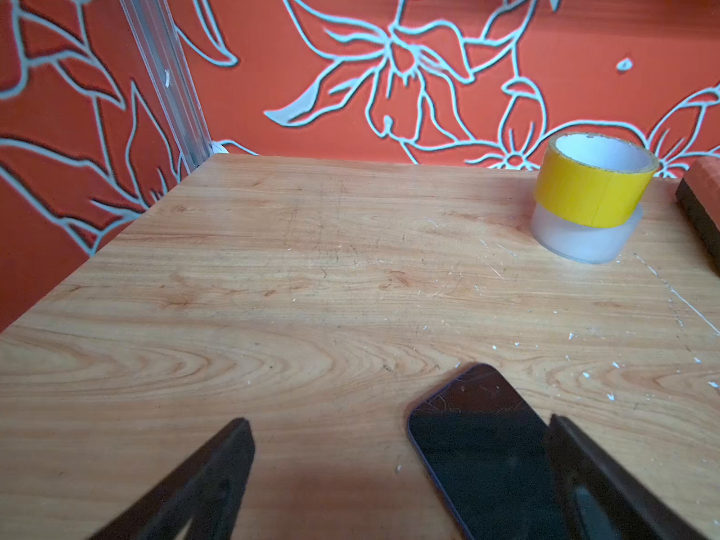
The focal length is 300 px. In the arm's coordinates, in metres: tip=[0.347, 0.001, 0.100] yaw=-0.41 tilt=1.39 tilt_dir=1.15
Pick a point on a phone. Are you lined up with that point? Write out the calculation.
Phone: at (477, 432)
Where the gripper would land if lowered vertically: (390, 522)
Offset right in the picture ≈ 0.050 m
Offset up in the picture ≈ 0.039 m
Picture right, in the arm's axes = (cos(yaw), sin(yaw)) = (cos(-0.41), sin(-0.41)) = (0.917, -0.399)
Picture up, in the arm's axes = (-sin(yaw), cos(yaw)) = (0.399, 0.917)
Move = offset right * picture right + offset up * picture up = 0.050 * (0.917, -0.399) + 0.039 * (0.399, 0.917) = (0.061, 0.016) m
Target = tip + move = (0.347, 0.001) + (0.061, 0.016) = (0.408, 0.017) m
Distance to move = sqrt(0.061^2 + 0.016^2) = 0.063 m
Lined up (within 0.02 m)? 0.063 >= 0.02, so no
